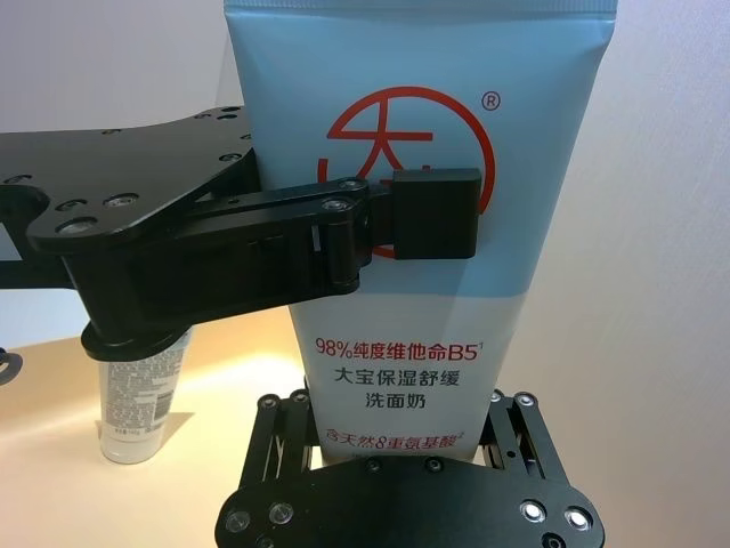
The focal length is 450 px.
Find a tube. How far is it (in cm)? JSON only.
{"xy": [138, 388], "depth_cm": 34.2}
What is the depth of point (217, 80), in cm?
64.5
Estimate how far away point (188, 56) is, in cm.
60.8
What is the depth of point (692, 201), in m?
0.294
